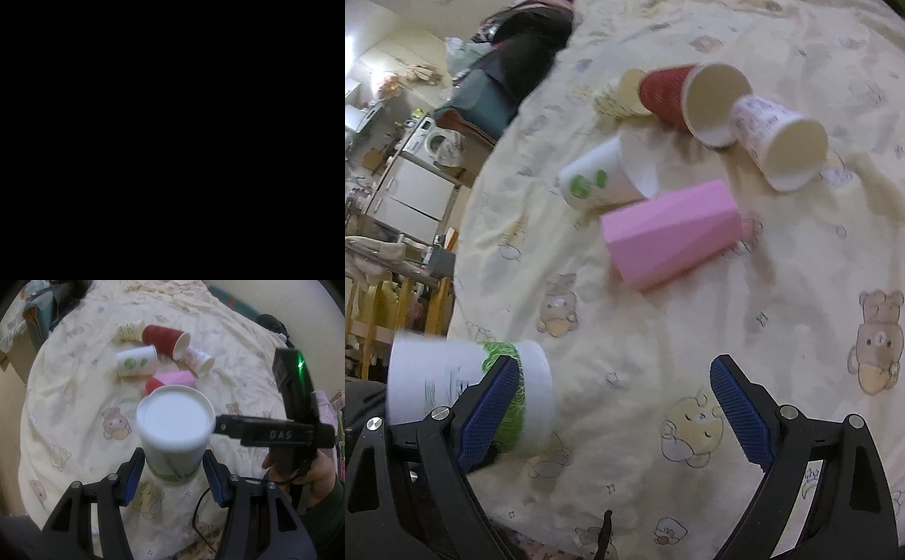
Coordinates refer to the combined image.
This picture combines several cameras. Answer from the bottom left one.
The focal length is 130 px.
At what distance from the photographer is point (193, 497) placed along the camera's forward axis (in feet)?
0.66

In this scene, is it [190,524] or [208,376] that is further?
[208,376]

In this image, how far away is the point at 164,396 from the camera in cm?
9.2

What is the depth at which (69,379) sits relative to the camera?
220 millimetres

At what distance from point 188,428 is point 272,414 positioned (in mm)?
424

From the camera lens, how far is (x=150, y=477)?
192mm

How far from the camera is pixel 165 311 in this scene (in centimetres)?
46.8

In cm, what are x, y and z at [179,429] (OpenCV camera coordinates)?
(0.3, 0.7, 7.8)

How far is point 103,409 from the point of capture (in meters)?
0.23

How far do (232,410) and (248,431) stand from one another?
250 mm

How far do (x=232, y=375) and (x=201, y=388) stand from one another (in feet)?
0.47

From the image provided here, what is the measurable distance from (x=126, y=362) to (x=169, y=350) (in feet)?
0.40

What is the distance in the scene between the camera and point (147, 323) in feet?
1.25

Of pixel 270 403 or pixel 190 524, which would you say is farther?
pixel 270 403

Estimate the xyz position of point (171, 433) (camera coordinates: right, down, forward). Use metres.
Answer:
(-0.001, 0.009, 0.076)

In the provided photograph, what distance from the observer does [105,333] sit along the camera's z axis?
1.037 ft

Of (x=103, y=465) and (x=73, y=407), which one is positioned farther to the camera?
(x=73, y=407)
